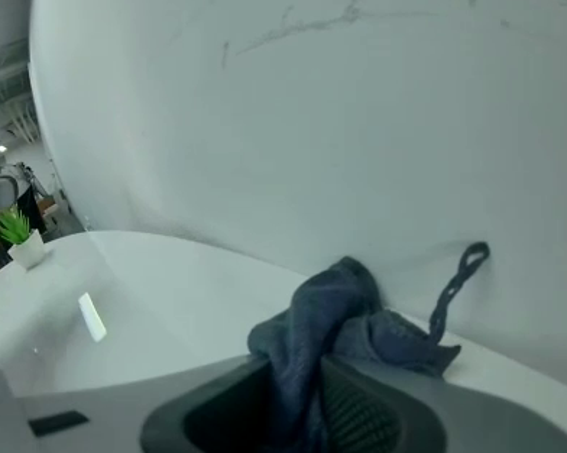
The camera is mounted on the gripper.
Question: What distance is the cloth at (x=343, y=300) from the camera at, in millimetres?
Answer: 113 millimetres

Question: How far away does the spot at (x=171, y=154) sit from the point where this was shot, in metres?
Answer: 0.208 metres

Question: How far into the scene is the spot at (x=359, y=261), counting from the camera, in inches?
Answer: 5.3 inches

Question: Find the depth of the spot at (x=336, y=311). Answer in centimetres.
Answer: 10.8 centimetres

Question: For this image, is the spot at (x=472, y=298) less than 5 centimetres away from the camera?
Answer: nope

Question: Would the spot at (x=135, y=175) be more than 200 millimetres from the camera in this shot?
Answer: yep

